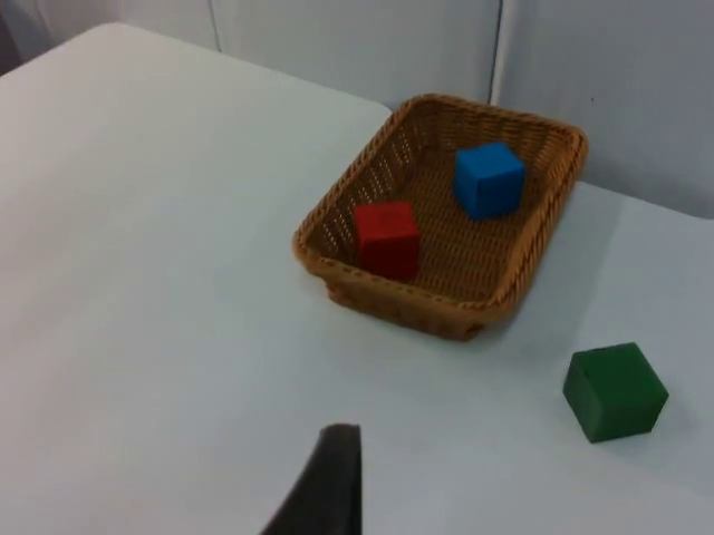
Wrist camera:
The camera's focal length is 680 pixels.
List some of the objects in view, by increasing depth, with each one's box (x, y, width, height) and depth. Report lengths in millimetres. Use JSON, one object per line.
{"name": "green cube", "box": [563, 343, 105, 99], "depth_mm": 477}
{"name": "red cube", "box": [354, 202, 65, 78], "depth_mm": 576}
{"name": "brown wicker basket", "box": [293, 95, 295, 245], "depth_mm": 612}
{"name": "blue cube", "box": [454, 143, 71, 77], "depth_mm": 633}

